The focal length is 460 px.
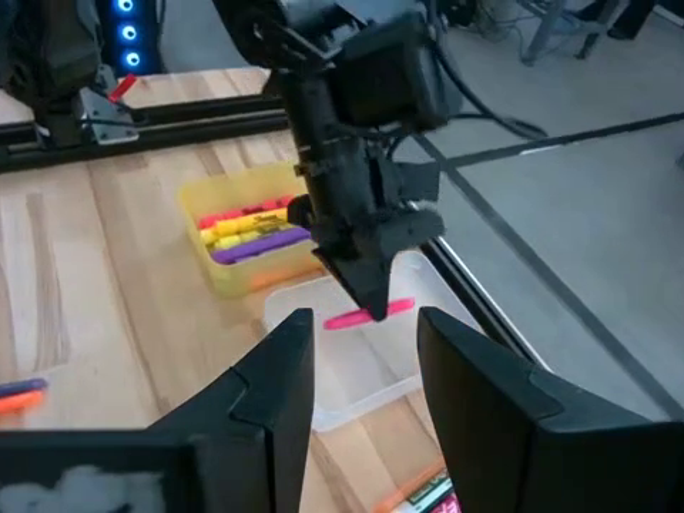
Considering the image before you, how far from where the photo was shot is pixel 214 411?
62 millimetres

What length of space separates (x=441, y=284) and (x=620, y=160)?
2.612 meters

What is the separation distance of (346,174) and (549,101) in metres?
3.002

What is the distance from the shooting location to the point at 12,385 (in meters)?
0.388

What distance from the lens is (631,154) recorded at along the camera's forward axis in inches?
104.85

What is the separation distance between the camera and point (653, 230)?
2217mm

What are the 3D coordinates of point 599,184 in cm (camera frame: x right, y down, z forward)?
(130.8, -36.6, 238.5)

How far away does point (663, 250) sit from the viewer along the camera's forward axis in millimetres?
2131

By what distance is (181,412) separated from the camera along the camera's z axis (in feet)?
0.205

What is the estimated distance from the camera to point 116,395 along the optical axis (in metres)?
0.406

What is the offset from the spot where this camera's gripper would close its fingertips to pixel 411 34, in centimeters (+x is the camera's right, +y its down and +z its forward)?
(3.4, -15.3, 17.4)

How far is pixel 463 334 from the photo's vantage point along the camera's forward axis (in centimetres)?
9.4

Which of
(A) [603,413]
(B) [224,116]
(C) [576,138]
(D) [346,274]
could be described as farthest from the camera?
(C) [576,138]

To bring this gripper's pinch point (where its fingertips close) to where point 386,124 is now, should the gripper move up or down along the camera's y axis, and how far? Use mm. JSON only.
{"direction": "up", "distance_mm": 107}

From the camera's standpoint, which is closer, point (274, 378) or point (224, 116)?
point (274, 378)

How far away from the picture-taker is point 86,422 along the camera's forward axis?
387 millimetres

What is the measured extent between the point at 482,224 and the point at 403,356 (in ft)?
5.356

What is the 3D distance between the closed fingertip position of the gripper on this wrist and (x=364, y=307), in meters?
0.281

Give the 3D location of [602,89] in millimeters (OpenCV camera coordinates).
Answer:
(1775, -1144, 3190)

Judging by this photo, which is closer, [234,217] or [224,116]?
[234,217]

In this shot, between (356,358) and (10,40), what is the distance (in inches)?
18.83

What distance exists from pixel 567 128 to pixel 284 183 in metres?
2.621

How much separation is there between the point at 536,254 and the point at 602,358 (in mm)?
485

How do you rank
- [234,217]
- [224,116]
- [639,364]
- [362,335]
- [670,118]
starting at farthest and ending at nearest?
[670,118], [639,364], [224,116], [234,217], [362,335]

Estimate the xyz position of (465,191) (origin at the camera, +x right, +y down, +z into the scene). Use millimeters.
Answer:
(562, -297, 2144)

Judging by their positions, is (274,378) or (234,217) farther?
(234,217)

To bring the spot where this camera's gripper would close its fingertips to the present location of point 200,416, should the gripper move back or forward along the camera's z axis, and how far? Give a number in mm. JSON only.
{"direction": "back", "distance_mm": 49}
